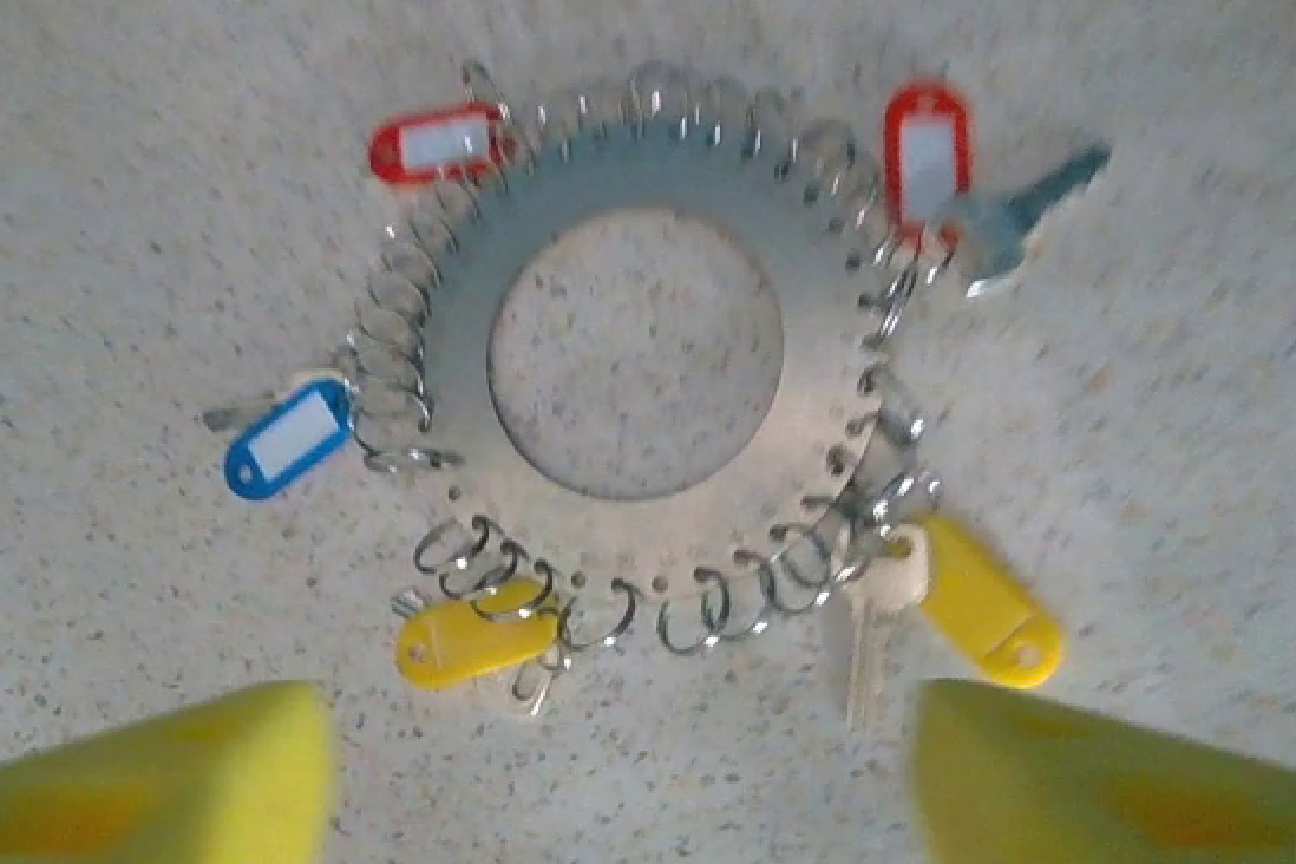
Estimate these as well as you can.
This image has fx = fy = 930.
The red tag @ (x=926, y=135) is where the blue-tagged key @ (x=308, y=426) has to end up. Which way does it move, left or right?
=> right
For grasp planning: is the width of the blue-tagged key @ (x=308, y=426) more than 1.3 cm? Reply YES or NO.
=> YES
The blue-tagged key @ (x=308, y=426) is where the yellow-tagged key @ (x=980, y=607) has to end up. Which way does it move, left or right?
=> left
Toward the red tag, does the blue-tagged key @ (x=308, y=426) need to move up or down in the image?
=> up
